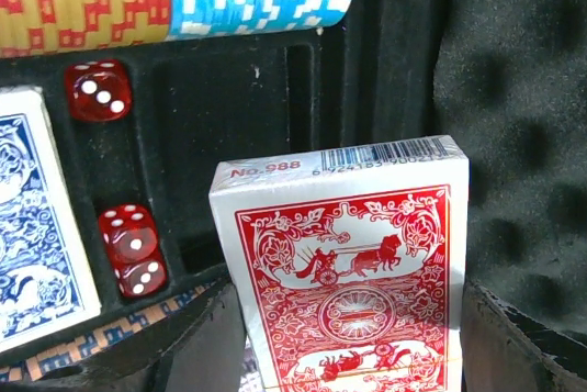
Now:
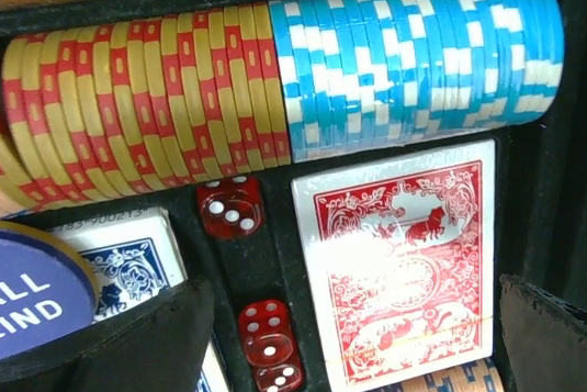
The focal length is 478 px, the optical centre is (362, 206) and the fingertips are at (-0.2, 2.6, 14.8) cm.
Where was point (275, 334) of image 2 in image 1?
[139, 229]
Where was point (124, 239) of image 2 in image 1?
out of view
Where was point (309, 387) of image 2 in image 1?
[172, 284]
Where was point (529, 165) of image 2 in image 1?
[336, 62]
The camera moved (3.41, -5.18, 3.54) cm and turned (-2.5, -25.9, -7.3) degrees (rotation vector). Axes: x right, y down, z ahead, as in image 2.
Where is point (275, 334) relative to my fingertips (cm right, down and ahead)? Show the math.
Same point in image 1: (139, 229)
Lens distortion: small
With the camera's turn undone = (139, 229) rotated by (2.5, 25.9, 7.3) degrees = (369, 194)
Disparity in y = 194 − 334 = -140 px
Pixels from centre = 194 − 206 = -12 px
Depth = (focal length × move down − pixels from centre × move ahead) / disparity = (478 × (-5.18) − (-12) × 3.54) / (-140) = (-2476.04 − (-42.48)) / (-140) = -2433.56 / (-140) = 17.4 cm
Right of the camera = (x − centre x) × depth / focal length = (275 − 362) × 17.4 / 478 = -3.2 cm
Down from the camera = (y − centre y) × depth / focal length = (334 − 206) × 17.4 / 478 = 4.7 cm
Offset = (right, down, depth) − fingertips = (-3.2, 4.7, 17.4) − (-0.2, 2.6, 14.8) = (-3.0, 2.1, 2.6) cm
If I closed now, would that point be between the fingertips? no
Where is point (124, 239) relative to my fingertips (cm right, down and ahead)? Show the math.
Same point in image 1: out of view, so can't triangulate
Depth by eye ≈ 13.1 cm
Right of the camera = (x − centre x) × depth / focal length = (124 − 362) × 13.1 / 478 = -6.5 cm
Down from the camera = (y − centre y) × depth / focal length = (239 − 206) × 13.1 / 478 = 0.9 cm
Offset = (right, down, depth) − fingertips = (-6.5, 0.9, 13.1) − (-0.2, 2.6, 14.8) = (-6.3, -1.7, -1.7) cm
If I closed now, would that point be between the fingertips? no
